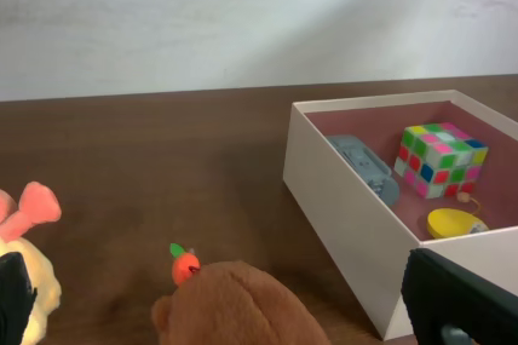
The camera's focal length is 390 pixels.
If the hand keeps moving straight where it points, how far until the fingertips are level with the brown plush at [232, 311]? 6.0 cm
